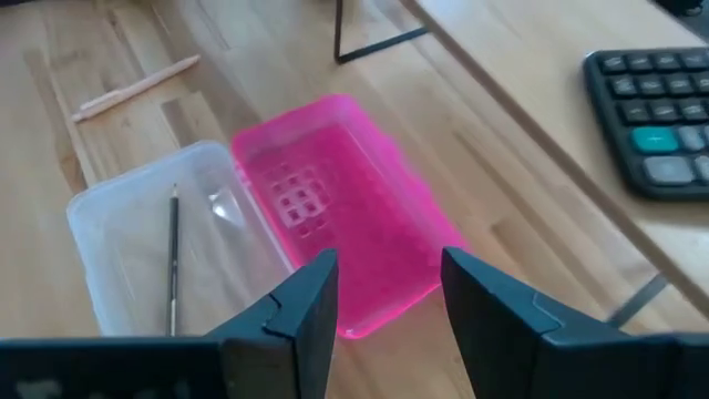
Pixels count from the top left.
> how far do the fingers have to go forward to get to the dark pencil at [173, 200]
The remaining forward travel before the fingers are even with the dark pencil at [173, 200] is 9 in.
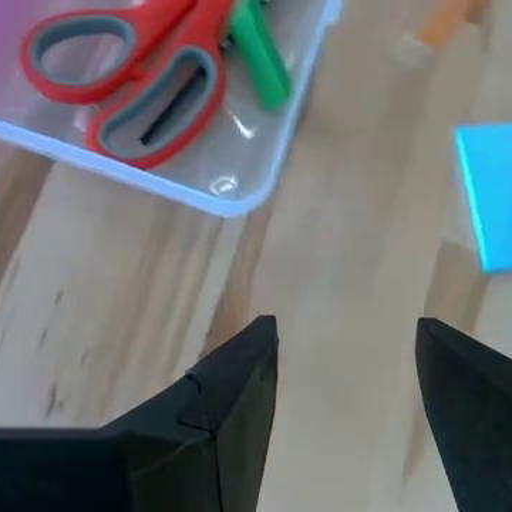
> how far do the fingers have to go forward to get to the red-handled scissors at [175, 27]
The remaining forward travel before the fingers are even with the red-handled scissors at [175, 27] is 5 in.
